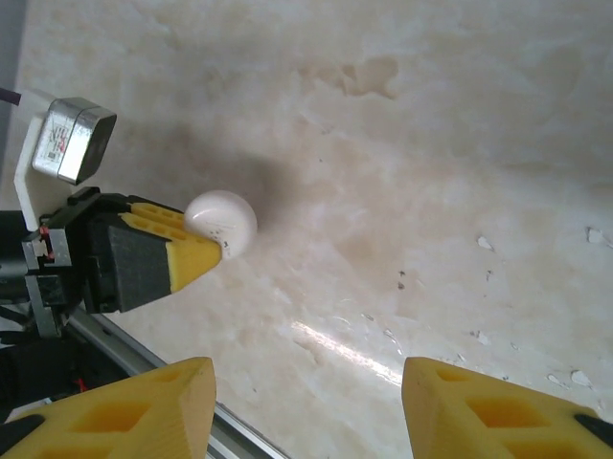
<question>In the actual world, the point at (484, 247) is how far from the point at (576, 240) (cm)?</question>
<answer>4.4</answer>
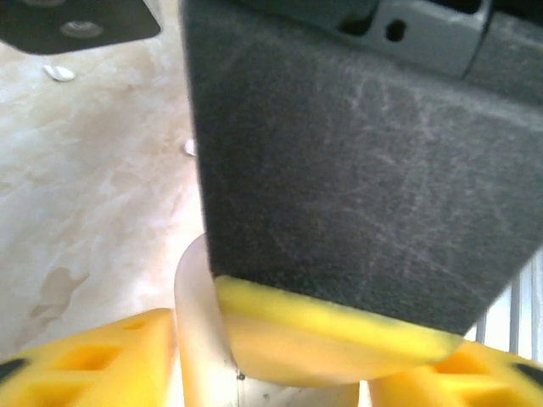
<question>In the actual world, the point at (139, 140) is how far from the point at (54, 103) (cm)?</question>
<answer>9.5</answer>
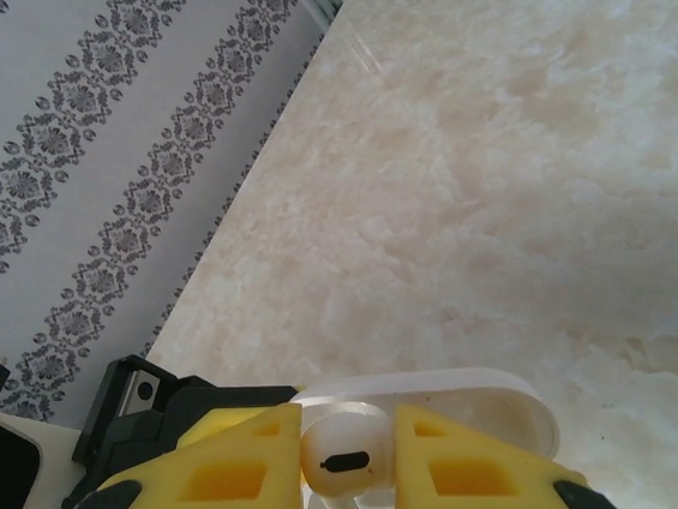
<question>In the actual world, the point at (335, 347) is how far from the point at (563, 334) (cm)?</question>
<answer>19.5</answer>
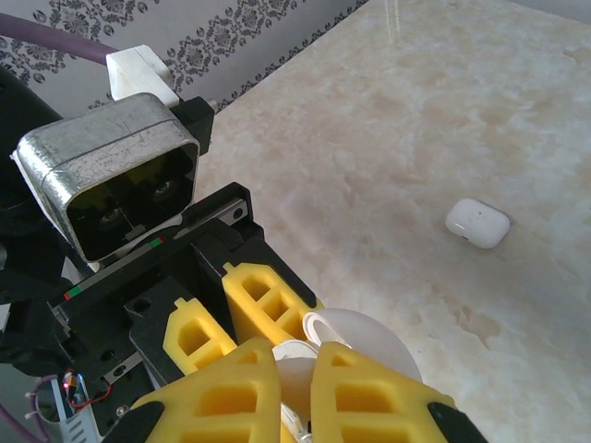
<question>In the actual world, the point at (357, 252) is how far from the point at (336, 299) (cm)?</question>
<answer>6.2</answer>
